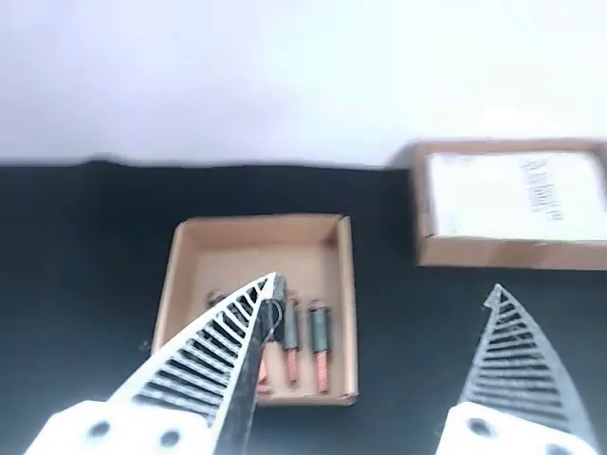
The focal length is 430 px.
Is the cardboard box @ <261, 225> less than 80 cm out from the lens?
Yes

Is the white sheet @ <517, 194> less than 50 cm out from the lens?
Yes

Is the surface at <198, 90> less than 52 cm out from the lens?
Yes

Is the surface at <353, 79> less than 60 cm out from the lens?
Yes

